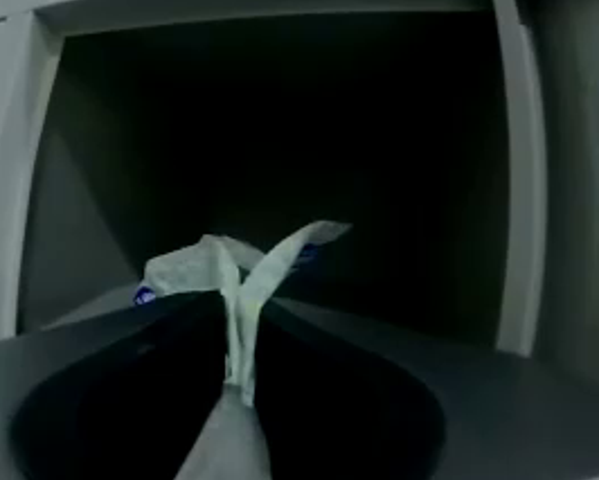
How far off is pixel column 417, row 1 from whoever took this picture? 121 mm
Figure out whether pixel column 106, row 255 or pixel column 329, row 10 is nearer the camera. pixel column 329, row 10
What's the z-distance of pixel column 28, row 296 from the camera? 216 mm
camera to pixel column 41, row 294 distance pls 229 mm
